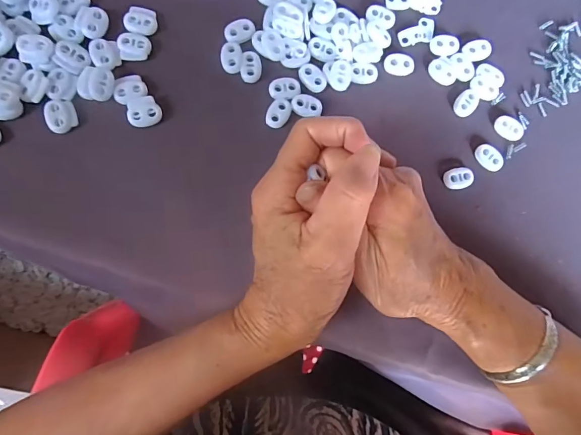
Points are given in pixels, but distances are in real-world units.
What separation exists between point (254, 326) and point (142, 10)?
23.1 centimetres

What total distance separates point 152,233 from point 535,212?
28.5 cm

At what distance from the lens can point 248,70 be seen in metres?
0.277

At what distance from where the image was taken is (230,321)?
8.27 inches

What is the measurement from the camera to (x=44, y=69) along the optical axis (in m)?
0.260

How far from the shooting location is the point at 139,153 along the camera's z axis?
0.265 m

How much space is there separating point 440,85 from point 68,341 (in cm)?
34.1

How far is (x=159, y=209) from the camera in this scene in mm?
267

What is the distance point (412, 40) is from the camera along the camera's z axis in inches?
11.70

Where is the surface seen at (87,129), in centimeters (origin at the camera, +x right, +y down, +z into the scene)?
(-13.8, -6.0, 26.4)

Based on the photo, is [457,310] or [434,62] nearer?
[457,310]

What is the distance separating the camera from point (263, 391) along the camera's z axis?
1.045 feet

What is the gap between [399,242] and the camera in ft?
0.635

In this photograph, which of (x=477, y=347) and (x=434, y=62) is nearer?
(x=477, y=347)

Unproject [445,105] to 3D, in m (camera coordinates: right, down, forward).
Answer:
(0.119, -0.086, 0.297)

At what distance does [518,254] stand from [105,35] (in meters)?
0.338

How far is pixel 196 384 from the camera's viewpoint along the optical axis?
0.667ft

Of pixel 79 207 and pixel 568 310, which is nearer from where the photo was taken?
pixel 79 207

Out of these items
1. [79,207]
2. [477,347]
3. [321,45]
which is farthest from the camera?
[321,45]

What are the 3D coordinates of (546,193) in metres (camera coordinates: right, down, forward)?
(0.197, -0.019, 0.298)

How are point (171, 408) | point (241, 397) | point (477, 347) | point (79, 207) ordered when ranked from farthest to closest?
1. point (241, 397)
2. point (79, 207)
3. point (477, 347)
4. point (171, 408)

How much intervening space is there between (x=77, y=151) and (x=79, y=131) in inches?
0.57

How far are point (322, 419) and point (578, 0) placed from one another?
0.397 meters
